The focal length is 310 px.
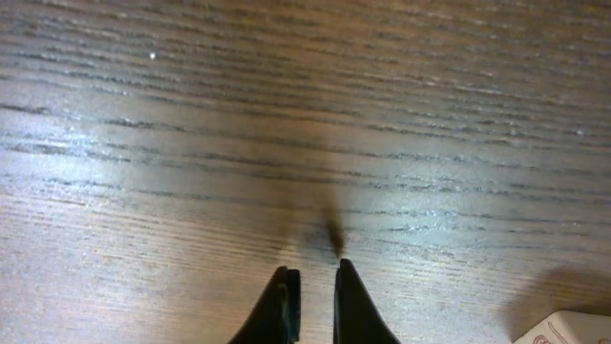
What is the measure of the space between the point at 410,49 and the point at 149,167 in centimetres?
6.8

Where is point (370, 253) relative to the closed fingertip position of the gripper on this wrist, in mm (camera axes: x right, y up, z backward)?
(21, 8, -2)

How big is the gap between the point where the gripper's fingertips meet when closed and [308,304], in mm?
25

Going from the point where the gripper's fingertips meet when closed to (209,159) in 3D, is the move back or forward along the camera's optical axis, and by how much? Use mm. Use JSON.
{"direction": "back", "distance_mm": 17}

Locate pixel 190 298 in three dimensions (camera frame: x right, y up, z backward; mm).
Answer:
(-43, -47, -115)

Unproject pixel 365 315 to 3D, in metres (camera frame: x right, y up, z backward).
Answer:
(0.013, -0.031, -0.068)

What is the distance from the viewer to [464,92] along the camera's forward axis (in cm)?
6.6

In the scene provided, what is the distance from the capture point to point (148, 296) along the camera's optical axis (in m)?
0.116

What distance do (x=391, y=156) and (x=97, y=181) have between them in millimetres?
78

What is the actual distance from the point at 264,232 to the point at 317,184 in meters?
0.024

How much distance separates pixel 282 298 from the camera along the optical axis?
76 mm

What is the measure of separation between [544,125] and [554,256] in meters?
0.051

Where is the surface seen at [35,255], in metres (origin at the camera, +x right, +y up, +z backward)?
(-0.091, -0.028, -0.103)

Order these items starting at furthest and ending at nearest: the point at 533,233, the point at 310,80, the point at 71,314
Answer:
the point at 71,314, the point at 533,233, the point at 310,80

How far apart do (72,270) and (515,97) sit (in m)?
0.143

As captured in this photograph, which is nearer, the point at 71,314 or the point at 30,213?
the point at 30,213

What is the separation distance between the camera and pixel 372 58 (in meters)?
0.062

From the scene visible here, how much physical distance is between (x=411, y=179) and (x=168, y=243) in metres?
0.075

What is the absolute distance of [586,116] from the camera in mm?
68

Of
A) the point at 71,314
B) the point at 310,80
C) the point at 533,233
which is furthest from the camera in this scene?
the point at 71,314

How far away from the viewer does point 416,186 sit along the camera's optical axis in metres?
0.081

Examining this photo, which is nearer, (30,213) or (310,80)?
(310,80)

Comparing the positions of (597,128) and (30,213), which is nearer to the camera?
(597,128)

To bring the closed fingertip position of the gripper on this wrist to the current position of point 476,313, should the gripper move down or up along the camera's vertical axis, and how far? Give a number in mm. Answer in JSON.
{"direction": "down", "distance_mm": 20}

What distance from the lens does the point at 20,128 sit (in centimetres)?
7.4

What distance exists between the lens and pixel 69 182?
8.3 centimetres

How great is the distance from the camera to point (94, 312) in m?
0.124
